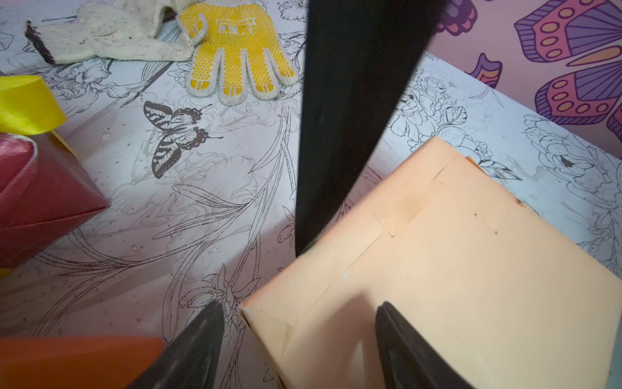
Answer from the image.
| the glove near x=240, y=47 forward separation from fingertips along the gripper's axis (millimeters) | 256 |
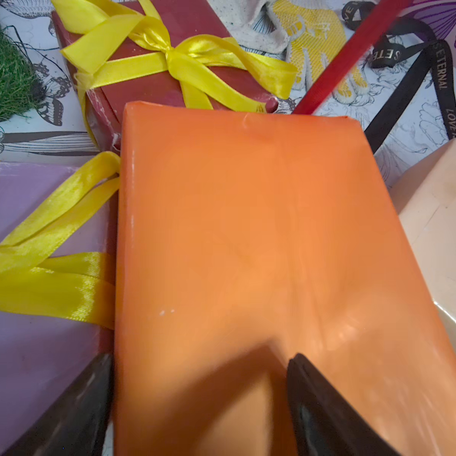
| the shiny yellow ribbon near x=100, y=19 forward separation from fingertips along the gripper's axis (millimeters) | 140 |
